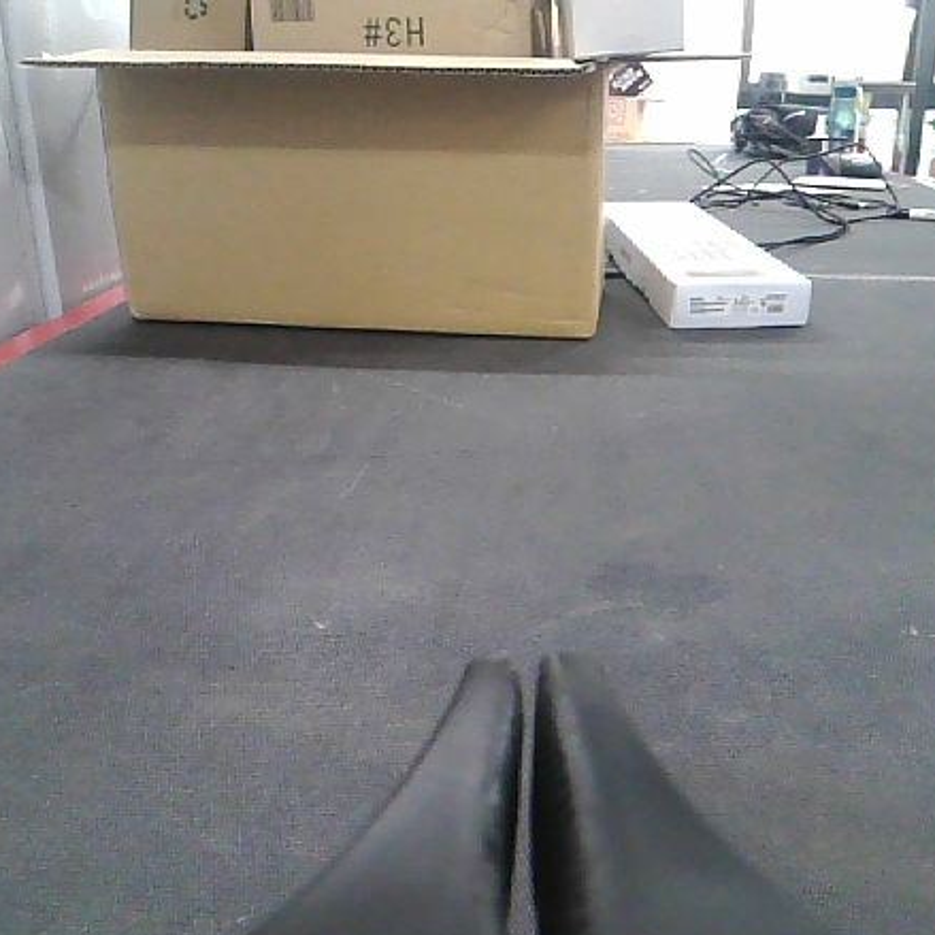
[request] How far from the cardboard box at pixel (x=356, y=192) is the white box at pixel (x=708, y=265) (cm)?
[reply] ~37.5 cm
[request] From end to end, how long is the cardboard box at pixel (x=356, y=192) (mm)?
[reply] Best guess, 446 mm.
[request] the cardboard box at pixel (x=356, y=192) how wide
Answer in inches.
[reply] Roughly 9.7 in.
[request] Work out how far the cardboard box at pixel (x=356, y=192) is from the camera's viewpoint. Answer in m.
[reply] I'd estimate 0.959 m.
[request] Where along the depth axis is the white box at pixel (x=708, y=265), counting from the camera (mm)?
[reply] About 1104 mm from the camera.
